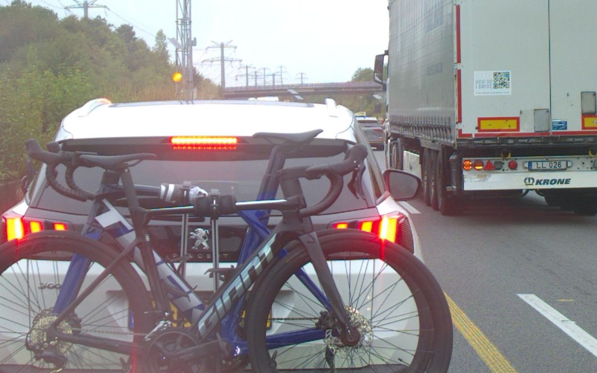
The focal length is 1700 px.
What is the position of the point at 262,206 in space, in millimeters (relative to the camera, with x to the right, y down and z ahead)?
(-120, 67, 5718)

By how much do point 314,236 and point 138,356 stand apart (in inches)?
33.2

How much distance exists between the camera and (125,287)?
614 cm

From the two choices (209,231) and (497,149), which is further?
(497,149)

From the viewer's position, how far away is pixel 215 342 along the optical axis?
5662 millimetres

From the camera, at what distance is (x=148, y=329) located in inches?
241

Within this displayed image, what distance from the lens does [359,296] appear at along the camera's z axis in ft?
19.9

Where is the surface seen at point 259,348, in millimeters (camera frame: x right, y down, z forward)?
(-130, 534, 5664)

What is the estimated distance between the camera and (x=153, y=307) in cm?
578

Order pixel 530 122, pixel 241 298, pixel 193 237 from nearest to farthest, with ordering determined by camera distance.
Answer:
pixel 241 298, pixel 193 237, pixel 530 122

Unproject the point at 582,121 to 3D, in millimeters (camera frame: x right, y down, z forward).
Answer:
(3777, -862, 22627)

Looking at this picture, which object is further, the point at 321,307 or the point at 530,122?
the point at 530,122

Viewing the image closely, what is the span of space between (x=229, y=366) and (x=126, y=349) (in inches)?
28.0

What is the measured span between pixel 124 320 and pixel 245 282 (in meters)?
0.48

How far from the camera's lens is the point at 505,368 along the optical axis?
34.0ft

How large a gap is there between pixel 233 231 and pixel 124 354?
0.83m

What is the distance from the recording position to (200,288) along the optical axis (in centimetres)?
619

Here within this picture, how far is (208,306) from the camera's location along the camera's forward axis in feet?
19.9

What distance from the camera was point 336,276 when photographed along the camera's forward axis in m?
5.73

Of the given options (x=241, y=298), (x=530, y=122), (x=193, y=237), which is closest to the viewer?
(x=241, y=298)

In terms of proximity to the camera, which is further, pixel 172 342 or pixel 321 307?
pixel 321 307

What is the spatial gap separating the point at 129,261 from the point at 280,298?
60cm

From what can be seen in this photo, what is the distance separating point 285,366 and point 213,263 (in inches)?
18.1
